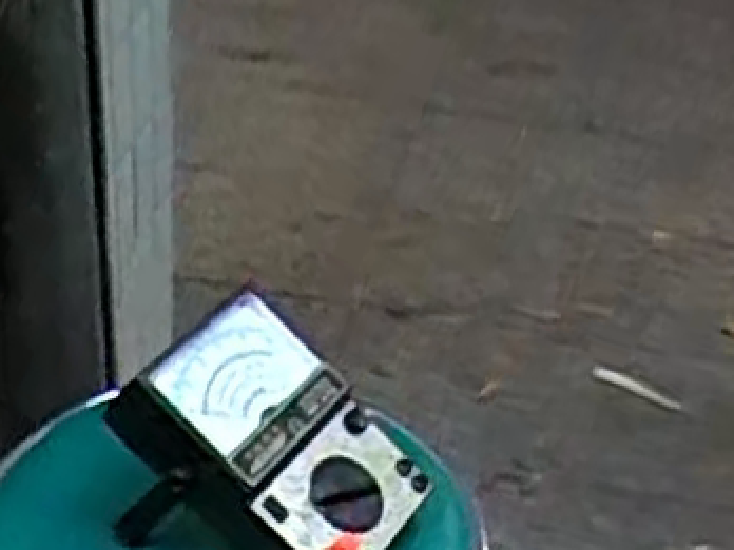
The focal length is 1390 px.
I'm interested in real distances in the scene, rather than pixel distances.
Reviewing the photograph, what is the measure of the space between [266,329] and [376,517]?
12.5 cm

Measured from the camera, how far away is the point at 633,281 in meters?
2.042

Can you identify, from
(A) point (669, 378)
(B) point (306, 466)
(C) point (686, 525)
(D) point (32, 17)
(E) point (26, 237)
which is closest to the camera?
(B) point (306, 466)

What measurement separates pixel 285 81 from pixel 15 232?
5.291 feet

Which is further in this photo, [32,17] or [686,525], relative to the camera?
[686,525]

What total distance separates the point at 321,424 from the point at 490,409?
1252mm

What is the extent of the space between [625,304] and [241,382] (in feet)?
4.304

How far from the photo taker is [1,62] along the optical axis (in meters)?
0.917

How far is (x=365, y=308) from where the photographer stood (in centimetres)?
214.9

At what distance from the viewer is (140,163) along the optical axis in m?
1.087

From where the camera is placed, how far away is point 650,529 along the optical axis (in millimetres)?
1664

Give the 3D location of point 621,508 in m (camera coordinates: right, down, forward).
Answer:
(0.311, 0.287, 1.693)

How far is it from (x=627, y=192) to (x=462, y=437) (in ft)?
2.117

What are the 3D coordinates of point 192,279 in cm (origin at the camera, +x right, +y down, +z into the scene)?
(-24.4, 0.6, 196.1)

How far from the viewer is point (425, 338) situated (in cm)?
200.2

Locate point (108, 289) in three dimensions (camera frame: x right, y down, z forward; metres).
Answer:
(-0.197, 0.011, 1.067)

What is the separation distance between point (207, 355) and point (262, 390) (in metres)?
0.037

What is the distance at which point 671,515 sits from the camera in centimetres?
170.8

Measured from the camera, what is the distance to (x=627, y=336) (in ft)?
6.317

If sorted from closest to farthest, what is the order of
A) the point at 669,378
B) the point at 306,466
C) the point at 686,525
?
1. the point at 306,466
2. the point at 686,525
3. the point at 669,378

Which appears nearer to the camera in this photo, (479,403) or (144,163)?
(144,163)

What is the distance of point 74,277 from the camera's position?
1.043m
